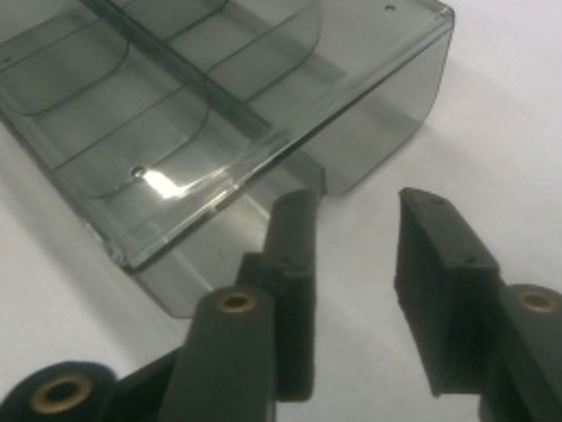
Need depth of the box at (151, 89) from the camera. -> 20.3 cm
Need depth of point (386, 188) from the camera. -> 16.8 cm
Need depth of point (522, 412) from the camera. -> 6.0 cm
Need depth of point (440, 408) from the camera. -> 12.9 cm
